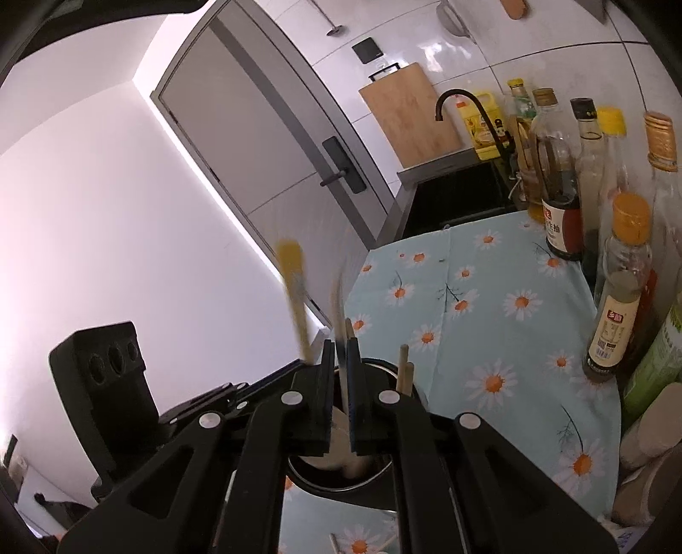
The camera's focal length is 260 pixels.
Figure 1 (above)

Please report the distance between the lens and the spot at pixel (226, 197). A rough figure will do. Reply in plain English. The camera is separated from the spot at pixel (226, 197) by 139 centimeters.
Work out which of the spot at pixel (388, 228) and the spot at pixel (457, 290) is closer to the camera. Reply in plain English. In this photo, of the spot at pixel (388, 228) and the spot at pixel (457, 290), the one closer to the camera is the spot at pixel (457, 290).
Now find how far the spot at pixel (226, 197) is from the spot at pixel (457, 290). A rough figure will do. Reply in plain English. In the real scene, the spot at pixel (457, 290) and the spot at pixel (226, 197) are separated by 142 centimeters, point to point.
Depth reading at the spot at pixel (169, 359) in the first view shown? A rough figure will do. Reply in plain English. Along the camera's viewing axis, the spot at pixel (169, 359) in the first view shown is 110 centimeters out.
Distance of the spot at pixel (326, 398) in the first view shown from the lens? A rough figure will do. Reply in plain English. The picture puts the spot at pixel (326, 398) in the first view shown at a depth of 8 centimeters.
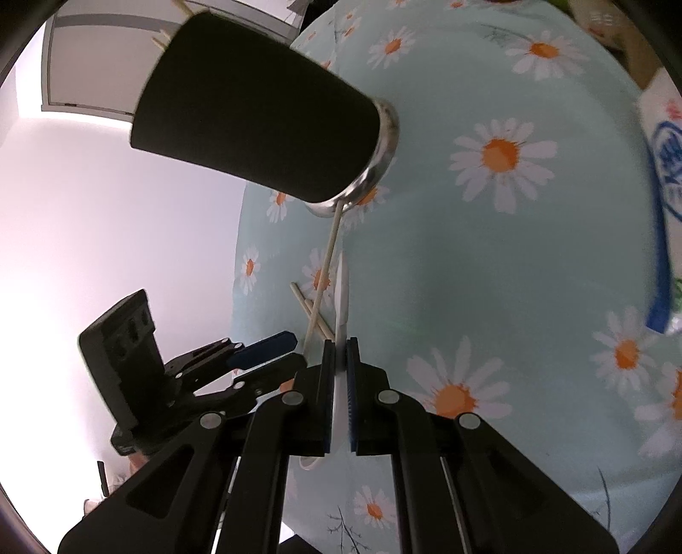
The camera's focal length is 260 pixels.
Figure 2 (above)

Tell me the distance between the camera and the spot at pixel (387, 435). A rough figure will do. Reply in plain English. From the viewpoint of this photo, the spot at pixel (387, 435) is 7 centimeters away.
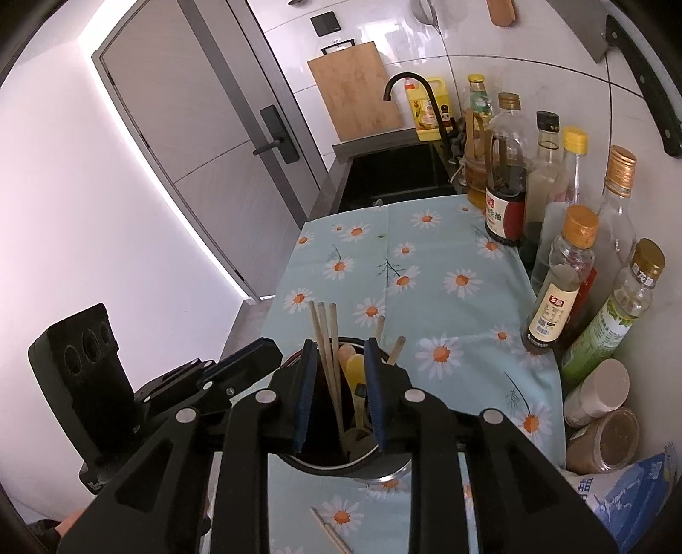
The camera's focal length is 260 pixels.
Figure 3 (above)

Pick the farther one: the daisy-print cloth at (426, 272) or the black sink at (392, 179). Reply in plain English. Of the daisy-print cloth at (426, 272) and the black sink at (392, 179), the camera is farther from the black sink.
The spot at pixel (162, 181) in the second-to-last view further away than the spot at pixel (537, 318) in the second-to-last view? yep
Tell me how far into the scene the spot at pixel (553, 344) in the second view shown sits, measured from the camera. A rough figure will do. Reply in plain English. The estimated depth of the spot at pixel (553, 344) in the second view shown from the camera is 8 centimeters.
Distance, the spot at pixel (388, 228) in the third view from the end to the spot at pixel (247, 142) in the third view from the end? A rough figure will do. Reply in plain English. The Euclidean distance from the spot at pixel (388, 228) in the third view from the end to the spot at pixel (247, 142) in the third view from the end measures 90 centimeters.
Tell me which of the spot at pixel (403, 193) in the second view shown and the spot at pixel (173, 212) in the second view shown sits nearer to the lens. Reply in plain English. Looking at the spot at pixel (403, 193) in the second view shown and the spot at pixel (173, 212) in the second view shown, the camera sits closer to the spot at pixel (403, 193) in the second view shown.
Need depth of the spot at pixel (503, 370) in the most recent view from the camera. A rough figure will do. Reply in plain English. Measured from the camera, the spot at pixel (503, 370) in the most recent view is 27 centimeters away.
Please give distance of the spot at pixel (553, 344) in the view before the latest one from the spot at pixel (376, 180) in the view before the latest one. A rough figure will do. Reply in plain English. The direct distance between the spot at pixel (553, 344) in the view before the latest one and the spot at pixel (376, 180) in the view before the latest one works out to 14 centimeters.
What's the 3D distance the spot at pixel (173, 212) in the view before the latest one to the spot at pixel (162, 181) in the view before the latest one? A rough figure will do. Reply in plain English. From the spot at pixel (173, 212) in the view before the latest one to the spot at pixel (162, 181) in the view before the latest one it is 20 centimeters.
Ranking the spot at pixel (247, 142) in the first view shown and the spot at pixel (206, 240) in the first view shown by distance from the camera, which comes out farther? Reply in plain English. Comparing the spot at pixel (206, 240) in the first view shown and the spot at pixel (247, 142) in the first view shown, the more distant object is the spot at pixel (206, 240) in the first view shown.
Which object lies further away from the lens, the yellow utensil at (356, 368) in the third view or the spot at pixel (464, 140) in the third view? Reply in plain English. Checking the yellow utensil at (356, 368) in the third view against the spot at pixel (464, 140) in the third view, the farther from the camera turns out to be the spot at pixel (464, 140) in the third view.
